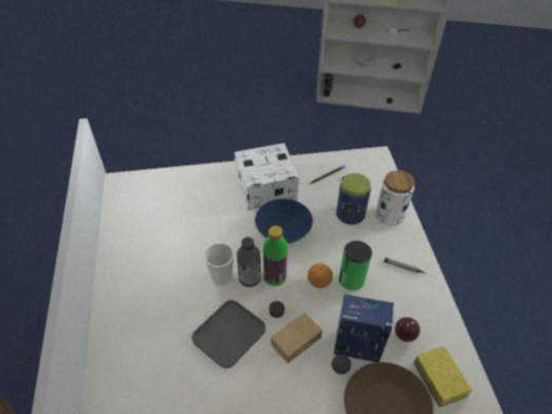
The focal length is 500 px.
Prompt: How far are the box at column 363, row 327 and point column 3, row 306 from each other?
Response: 1.87 m

Prompt: What's the depth to the ball at column 407, row 330?
Response: 1.10 m

Prompt: In this picture, how far from the camera is the box at column 363, row 327?
Response: 1.01 m

Prompt: Nearer to camera: the bottle at column 274, row 258, or point column 353, row 224?
Response: the bottle at column 274, row 258

Prompt: Compute the depth of point column 354, row 298 in camera coordinates.
Response: 1.04 m

